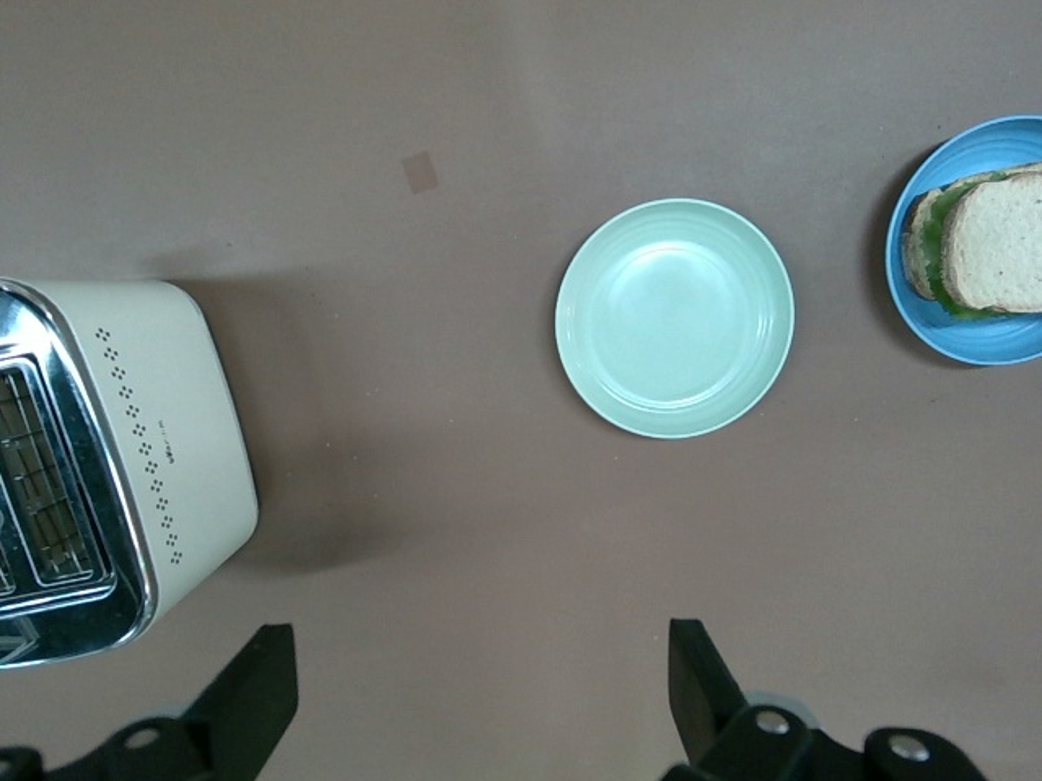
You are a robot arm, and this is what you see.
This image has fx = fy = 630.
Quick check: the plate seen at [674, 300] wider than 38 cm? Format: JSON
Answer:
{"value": false}
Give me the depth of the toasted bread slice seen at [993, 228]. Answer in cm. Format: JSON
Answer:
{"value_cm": 47.0}
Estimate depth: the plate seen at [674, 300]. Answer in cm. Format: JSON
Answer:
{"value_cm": 54.0}
